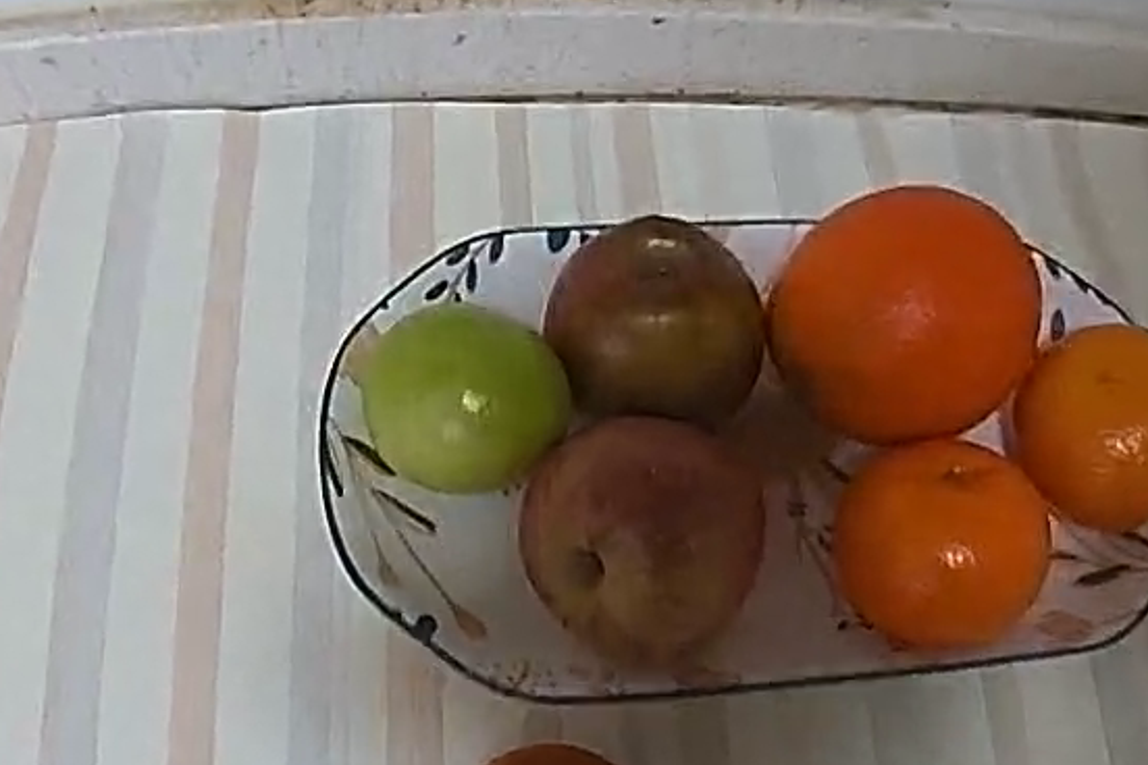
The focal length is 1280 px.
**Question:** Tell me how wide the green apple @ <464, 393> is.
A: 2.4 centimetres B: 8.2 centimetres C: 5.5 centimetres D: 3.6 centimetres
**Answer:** C

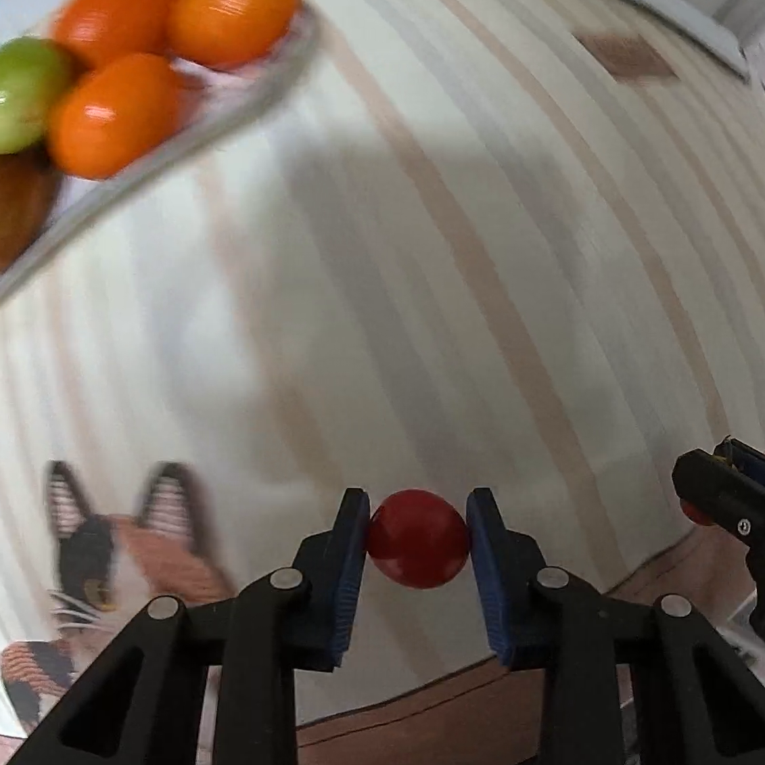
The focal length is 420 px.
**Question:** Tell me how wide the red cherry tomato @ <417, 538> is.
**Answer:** 2.7 centimetres

